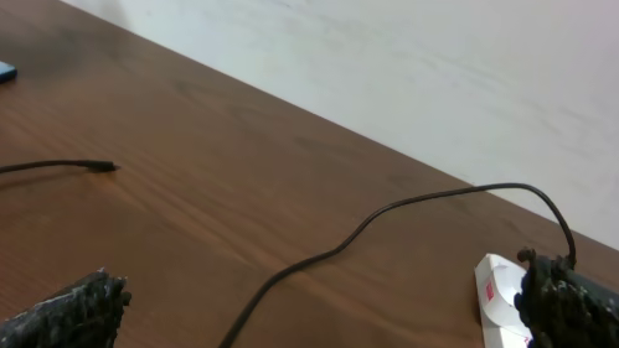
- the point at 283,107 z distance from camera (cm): 61.8
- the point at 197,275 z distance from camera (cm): 30.9
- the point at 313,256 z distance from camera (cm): 36.7
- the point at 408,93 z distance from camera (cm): 57.8
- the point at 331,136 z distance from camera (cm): 58.4
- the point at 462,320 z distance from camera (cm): 36.1
